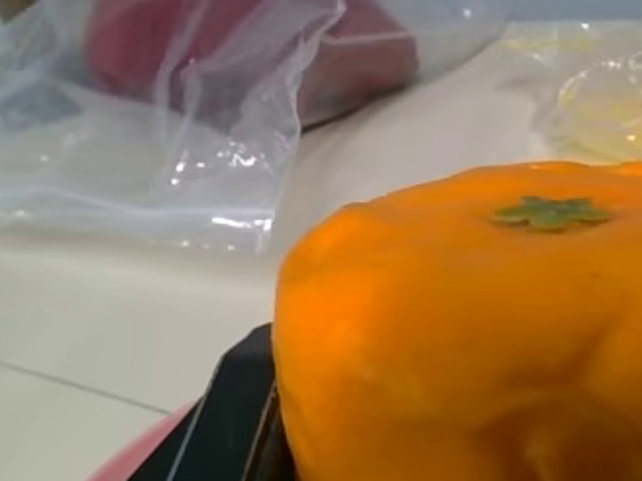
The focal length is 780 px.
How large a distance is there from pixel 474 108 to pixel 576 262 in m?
0.392

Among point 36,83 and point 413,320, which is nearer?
point 413,320

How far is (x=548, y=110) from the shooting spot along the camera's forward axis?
394mm

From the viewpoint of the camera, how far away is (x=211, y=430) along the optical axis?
2.68 inches

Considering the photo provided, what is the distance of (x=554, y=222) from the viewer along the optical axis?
0.067m

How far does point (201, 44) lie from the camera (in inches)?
16.14

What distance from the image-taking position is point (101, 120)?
42.8cm

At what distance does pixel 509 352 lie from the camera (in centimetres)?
5.5

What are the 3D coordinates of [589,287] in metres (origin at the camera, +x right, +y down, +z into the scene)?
(0.020, 0.003, 0.056)

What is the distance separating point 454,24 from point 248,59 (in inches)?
6.17

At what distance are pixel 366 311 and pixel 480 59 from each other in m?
0.463

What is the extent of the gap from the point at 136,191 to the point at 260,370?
0.318 meters

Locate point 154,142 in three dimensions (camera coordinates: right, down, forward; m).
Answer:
(-0.080, -0.047, 0.396)

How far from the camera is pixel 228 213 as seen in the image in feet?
1.119

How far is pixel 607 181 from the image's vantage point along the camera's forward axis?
0.256 feet

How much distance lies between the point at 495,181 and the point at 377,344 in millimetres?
32

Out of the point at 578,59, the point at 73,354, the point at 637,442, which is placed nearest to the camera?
the point at 637,442

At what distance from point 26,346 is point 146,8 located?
192 millimetres

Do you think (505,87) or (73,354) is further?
(505,87)

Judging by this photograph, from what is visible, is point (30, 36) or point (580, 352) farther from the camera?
point (30, 36)

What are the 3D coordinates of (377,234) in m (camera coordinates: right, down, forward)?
(0.005, 0.000, 0.067)

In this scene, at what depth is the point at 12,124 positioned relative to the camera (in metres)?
0.466

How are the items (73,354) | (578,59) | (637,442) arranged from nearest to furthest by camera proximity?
1. (637,442)
2. (73,354)
3. (578,59)
